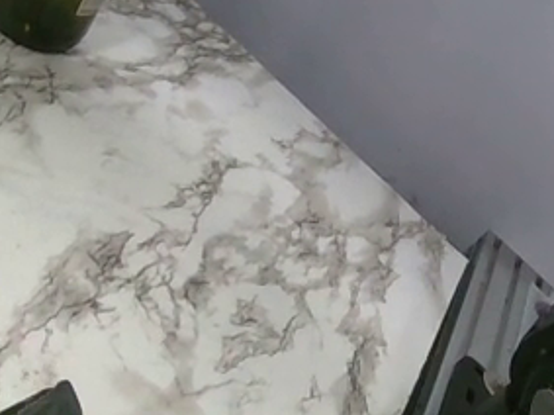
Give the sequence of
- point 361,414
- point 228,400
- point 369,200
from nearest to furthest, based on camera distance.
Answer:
point 228,400 → point 361,414 → point 369,200

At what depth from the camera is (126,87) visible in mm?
572

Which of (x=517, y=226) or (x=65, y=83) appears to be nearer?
(x=65, y=83)

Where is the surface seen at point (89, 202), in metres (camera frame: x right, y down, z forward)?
(-0.110, -0.002, 0.468)

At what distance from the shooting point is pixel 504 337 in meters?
0.646

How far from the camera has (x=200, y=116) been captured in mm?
605

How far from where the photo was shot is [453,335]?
1.975ft

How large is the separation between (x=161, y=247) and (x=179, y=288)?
3.1 cm

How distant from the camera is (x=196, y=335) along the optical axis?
0.443m

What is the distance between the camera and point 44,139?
483 millimetres

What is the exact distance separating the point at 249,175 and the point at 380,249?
12.7 centimetres

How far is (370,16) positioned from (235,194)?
0.252 metres

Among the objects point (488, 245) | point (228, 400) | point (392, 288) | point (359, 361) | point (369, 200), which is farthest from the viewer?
point (488, 245)

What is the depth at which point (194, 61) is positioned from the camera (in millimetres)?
655

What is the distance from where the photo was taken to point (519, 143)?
0.710m

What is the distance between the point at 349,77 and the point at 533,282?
0.890 ft

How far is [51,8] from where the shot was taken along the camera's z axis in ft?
1.693

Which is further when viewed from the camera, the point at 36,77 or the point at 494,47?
the point at 494,47

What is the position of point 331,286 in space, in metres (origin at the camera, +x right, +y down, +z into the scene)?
(0.040, 0.058, 0.554)

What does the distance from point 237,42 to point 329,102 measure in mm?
105

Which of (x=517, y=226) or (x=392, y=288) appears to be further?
(x=517, y=226)

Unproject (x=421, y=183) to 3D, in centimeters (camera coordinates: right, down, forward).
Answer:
(14.4, -2.4, 76.2)

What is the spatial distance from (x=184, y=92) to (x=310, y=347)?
23.2cm
